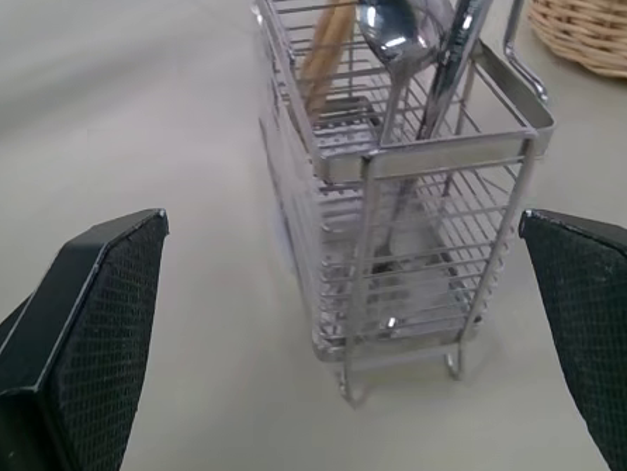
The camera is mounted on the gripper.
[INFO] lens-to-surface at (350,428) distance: 25.4 cm
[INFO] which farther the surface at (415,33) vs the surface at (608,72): the surface at (608,72)
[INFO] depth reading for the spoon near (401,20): 23.1 cm
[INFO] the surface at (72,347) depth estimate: 6.1 cm
